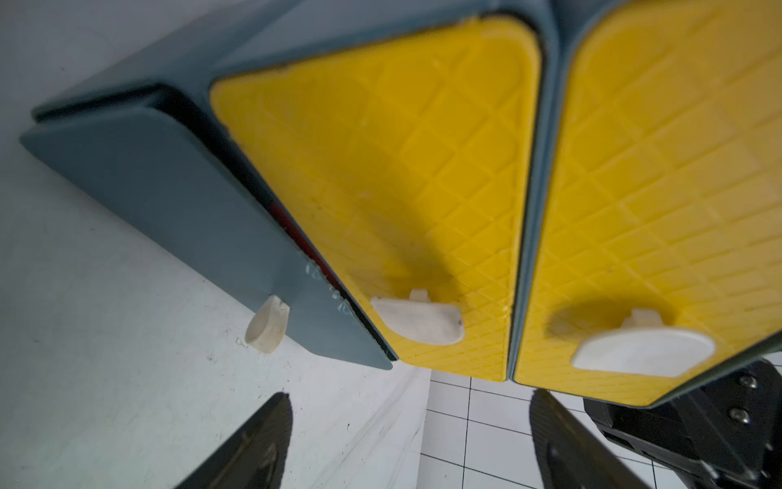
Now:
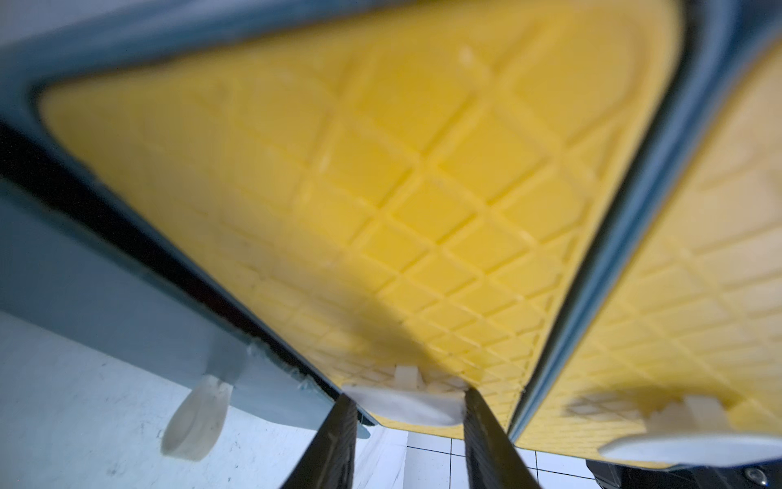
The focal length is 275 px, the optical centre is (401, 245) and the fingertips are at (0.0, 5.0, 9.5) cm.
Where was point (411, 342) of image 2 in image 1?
[421, 264]
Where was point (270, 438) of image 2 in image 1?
[312, 366]
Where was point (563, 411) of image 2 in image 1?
[544, 332]
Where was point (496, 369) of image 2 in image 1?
[486, 290]
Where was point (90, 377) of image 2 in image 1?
[195, 288]
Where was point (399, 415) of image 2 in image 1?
[412, 330]
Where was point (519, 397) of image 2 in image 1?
[509, 321]
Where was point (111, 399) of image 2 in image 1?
[208, 307]
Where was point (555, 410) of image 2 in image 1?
[538, 330]
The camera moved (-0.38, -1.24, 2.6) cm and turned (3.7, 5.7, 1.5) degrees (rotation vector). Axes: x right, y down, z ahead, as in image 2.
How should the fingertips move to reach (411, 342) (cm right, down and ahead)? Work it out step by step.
Same point in image 1: (421, 264)
Lens distortion: small
Without the rotation = (421, 264) rotated by (-3.7, -5.7, -1.5) degrees = (394, 282)
Parallax in y = 282 - 342 = -60 px
Pixels from centre = 282 - 245 = 37 px
Depth = (focal length · move down - pixels from centre · move ahead) / parallax = (275 · (-1.24) - 37 · 2.6) / (-60) = (-341 - 96.2) / (-60) = -437.2 / (-60) = 7.3 cm
Right of the camera ≈ 0.3 cm
Down from the camera ≈ 2.4 cm
From the fingertips = (right, down, depth) - fingertips = (0.3, 2.4, 7.3) - (0.0, 5.0, 9.5) = (0.3, -2.6, -2.2) cm
Between the fingers? no
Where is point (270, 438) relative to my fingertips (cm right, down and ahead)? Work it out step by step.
Same point in image 1: (312, 366)
Lens distortion: small
Without the rotation = (312, 366) rotated by (-3.7, -5.7, -1.5) degrees = (281, 396)
Parallax in y = 396 - 438 = -42 px
Pixels from centre = 396 - 245 = 151 px
Depth = (focal length · move down - pixels from centre · move ahead) / parallax = (275 · (-1.24) - 151 · 2.6) / (-42) = (-341 - 392.6) / (-42) = -733.6 / (-42) = 17.5 cm
Right of the camera ≈ -8.4 cm
Down from the camera ≈ 11.6 cm
From the fingertips = (right, down, depth) - fingertips = (-8.4, 11.6, 17.5) - (0.0, 5.0, 9.5) = (-8.4, 6.6, 8.0) cm
Between the fingers? no
